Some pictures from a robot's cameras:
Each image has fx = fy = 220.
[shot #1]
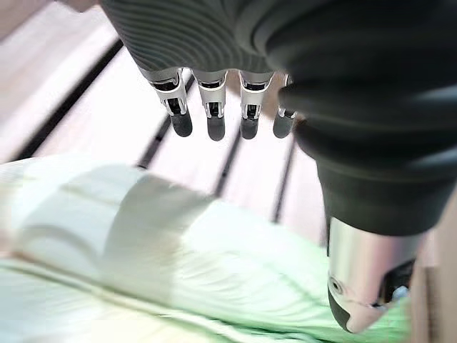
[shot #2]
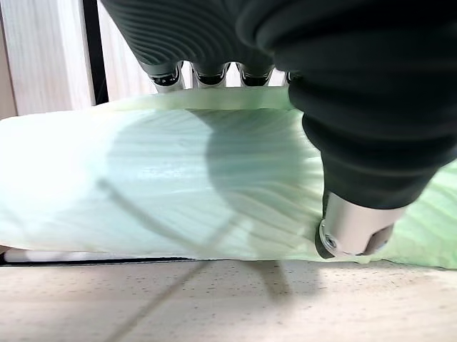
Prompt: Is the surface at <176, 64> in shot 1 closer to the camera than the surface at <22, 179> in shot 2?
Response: Yep.

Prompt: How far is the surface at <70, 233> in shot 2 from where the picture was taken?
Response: ~107 millimetres.

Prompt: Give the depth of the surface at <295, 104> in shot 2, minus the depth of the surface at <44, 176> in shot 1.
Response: -103 millimetres.

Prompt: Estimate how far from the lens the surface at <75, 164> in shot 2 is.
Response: ~108 millimetres.

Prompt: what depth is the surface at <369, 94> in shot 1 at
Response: ~45 millimetres.

